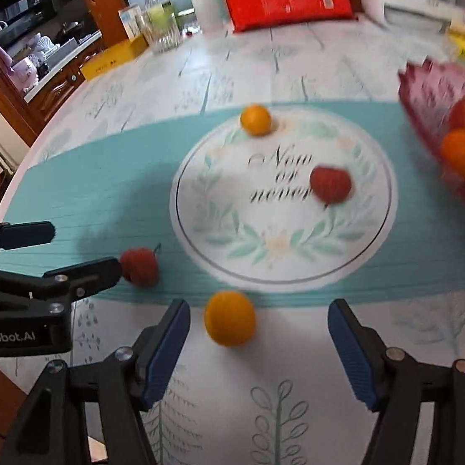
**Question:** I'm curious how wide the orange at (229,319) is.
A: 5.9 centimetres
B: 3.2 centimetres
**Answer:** B

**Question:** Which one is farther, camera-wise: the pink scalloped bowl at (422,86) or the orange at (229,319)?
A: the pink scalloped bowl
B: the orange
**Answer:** A

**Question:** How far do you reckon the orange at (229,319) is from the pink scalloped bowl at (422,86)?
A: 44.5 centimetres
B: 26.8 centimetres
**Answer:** B

